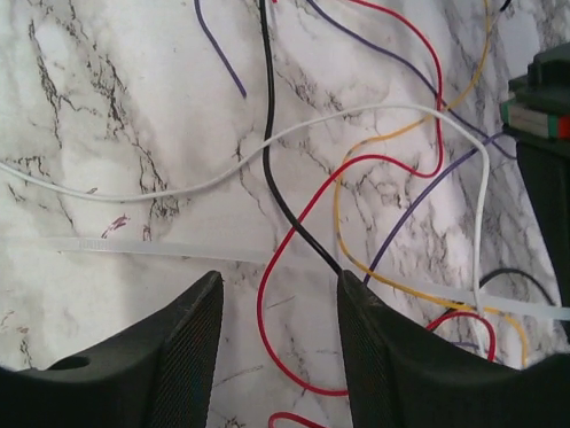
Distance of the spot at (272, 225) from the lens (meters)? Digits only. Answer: 0.192
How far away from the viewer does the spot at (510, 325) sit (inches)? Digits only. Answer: 9.7
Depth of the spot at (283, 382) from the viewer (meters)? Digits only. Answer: 0.181
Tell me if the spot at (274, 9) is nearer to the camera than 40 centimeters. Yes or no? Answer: yes
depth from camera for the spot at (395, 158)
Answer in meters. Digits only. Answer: 0.229
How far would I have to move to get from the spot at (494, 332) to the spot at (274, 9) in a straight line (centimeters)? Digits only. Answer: 19.9
